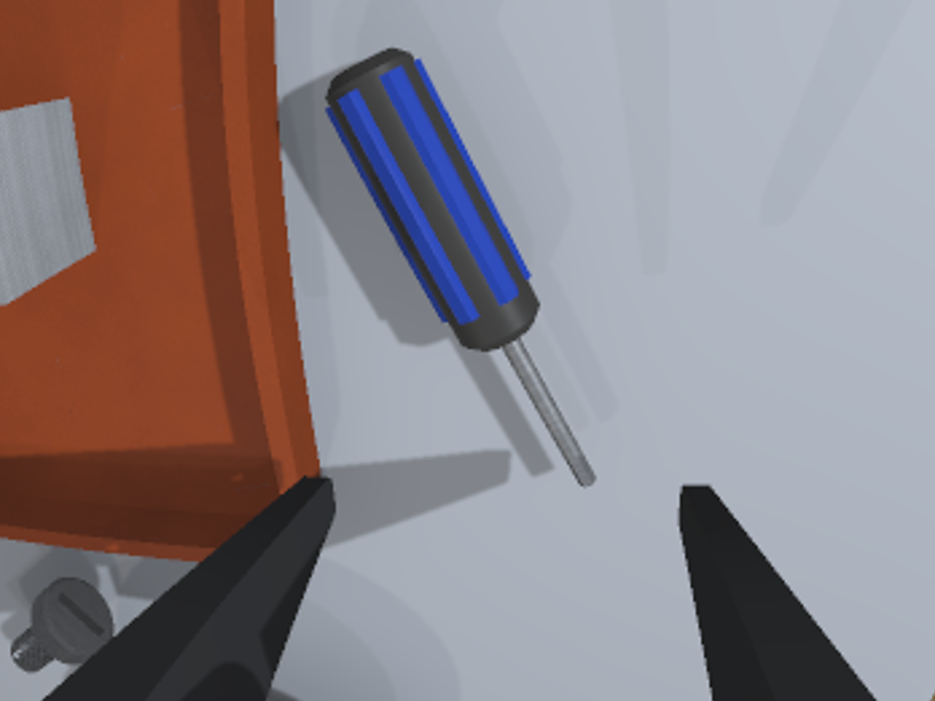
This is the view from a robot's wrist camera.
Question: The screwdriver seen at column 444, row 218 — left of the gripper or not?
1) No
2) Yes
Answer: 2) Yes

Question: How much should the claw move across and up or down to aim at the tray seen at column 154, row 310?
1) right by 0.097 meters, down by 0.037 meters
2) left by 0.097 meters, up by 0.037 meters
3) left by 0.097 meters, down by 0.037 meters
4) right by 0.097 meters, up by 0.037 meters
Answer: 2) left by 0.097 meters, up by 0.037 meters

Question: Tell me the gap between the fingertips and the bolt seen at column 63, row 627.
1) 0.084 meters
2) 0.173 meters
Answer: 2) 0.173 meters

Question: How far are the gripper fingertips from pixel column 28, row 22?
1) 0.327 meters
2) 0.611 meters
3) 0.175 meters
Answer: 3) 0.175 meters

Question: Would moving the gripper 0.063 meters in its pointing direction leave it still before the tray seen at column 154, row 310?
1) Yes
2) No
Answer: 2) No

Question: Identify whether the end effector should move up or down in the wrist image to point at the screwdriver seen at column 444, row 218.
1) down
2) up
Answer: 2) up

